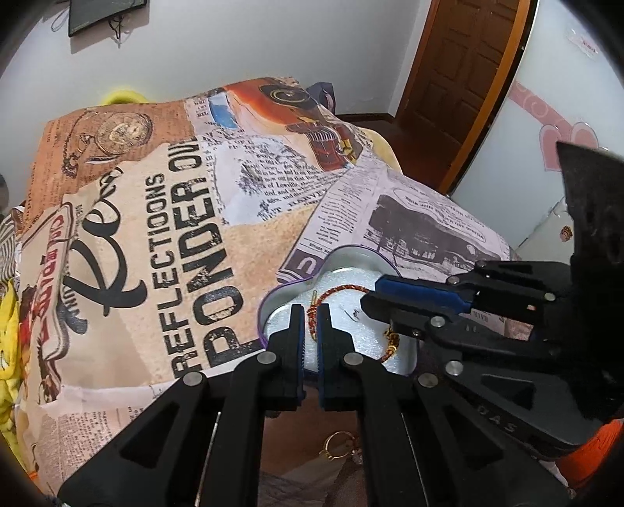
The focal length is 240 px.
Operator: Point (413, 249) closer than point (368, 296)? Yes or no?
Robot: No.
Operator: Estimate how far point (397, 317) lies from point (188, 354) in the physical scene. Tell me briefly.
Robot: 13.9 cm
Operator: How far from point (413, 249) is point (452, 119)? Tell me briefly.
Robot: Somewhere around 181.2 cm.
Operator: What's the length of the vector from point (368, 296) to point (463, 318)? Tell me briefly.
Robot: Straight line: 5.4 cm.
Operator: Which is further off, point (397, 317) or point (452, 119)? Tell me briefly.
Robot: Looks like point (452, 119).
